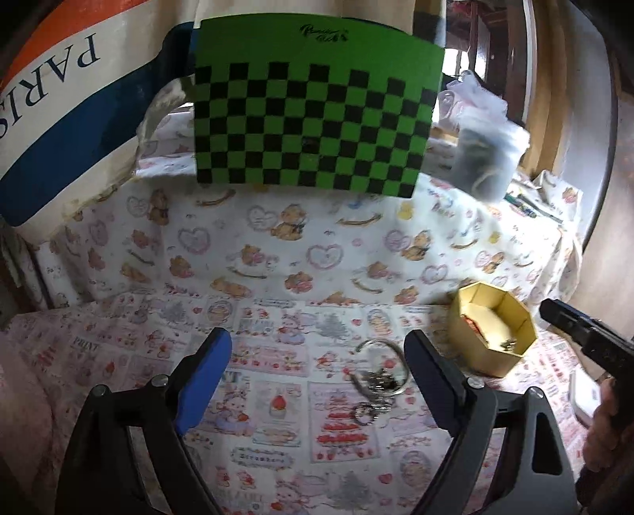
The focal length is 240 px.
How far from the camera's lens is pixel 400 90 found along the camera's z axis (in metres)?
0.126

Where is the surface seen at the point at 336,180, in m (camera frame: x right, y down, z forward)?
(0.015, -0.062, 0.171)

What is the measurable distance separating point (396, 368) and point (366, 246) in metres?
0.122

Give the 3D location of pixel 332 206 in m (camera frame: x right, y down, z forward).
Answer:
(0.015, -0.050, 0.206)

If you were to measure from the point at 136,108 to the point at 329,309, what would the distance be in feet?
0.934

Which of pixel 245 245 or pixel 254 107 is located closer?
pixel 254 107

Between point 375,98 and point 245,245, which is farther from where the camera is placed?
point 245,245

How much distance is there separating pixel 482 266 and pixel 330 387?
0.235 metres

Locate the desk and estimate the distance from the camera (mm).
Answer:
(277, 396), 174 mm

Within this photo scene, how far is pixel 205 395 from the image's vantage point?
0.251 ft

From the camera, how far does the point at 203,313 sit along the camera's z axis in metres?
0.235

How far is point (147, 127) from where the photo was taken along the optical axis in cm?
13.0

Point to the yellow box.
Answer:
[490, 337]

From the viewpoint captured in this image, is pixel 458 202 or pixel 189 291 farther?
pixel 189 291

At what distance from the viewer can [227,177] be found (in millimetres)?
164

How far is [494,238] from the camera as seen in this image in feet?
0.754

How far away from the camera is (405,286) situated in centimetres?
26.7

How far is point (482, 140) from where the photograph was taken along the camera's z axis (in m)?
0.191

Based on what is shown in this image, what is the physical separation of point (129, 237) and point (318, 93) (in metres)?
0.230

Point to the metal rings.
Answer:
[378, 382]
